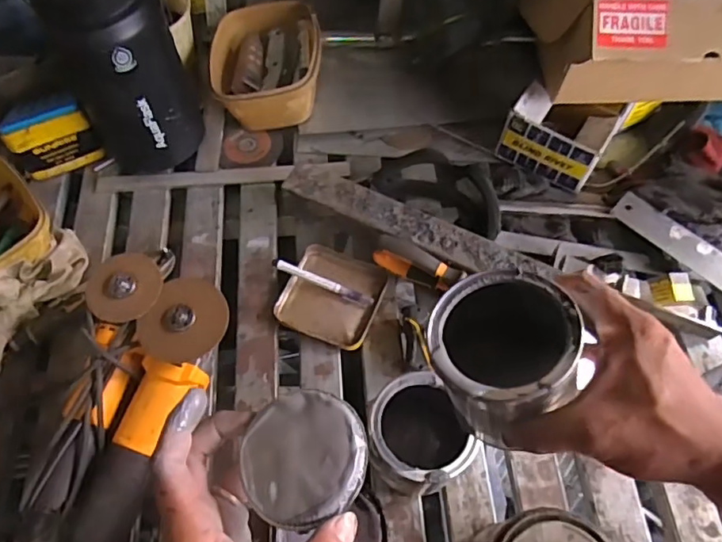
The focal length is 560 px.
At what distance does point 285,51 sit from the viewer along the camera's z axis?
82.0 centimetres

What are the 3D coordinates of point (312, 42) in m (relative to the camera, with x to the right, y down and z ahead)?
(-0.070, -0.324, 0.803)

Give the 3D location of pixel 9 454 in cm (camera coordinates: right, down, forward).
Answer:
(-39.8, 20.7, 60.0)

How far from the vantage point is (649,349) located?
35.1cm

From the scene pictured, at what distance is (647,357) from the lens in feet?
1.146

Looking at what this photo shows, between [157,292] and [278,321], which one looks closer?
[157,292]

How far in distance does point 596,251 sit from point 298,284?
15.00 inches

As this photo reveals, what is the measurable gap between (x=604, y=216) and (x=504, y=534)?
1.449 ft

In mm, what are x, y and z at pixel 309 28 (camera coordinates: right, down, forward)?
(-76, -351, 819)

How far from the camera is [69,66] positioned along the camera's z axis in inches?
24.70

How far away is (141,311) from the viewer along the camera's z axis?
1.923 ft

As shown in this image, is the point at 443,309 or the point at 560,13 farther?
the point at 560,13

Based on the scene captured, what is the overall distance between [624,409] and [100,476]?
492 millimetres

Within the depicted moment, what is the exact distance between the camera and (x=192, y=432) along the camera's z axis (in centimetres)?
35.6

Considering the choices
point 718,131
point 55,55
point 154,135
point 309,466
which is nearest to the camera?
point 309,466

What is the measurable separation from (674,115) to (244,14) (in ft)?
2.057

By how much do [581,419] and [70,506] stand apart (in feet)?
1.580

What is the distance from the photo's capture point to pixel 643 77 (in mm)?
745

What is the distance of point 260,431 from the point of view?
1.164 ft

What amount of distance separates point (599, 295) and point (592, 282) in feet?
0.034

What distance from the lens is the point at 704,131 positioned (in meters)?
0.762

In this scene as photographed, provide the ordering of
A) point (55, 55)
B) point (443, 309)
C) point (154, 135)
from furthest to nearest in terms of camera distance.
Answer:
1. point (154, 135)
2. point (55, 55)
3. point (443, 309)

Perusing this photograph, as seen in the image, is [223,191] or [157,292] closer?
[157,292]
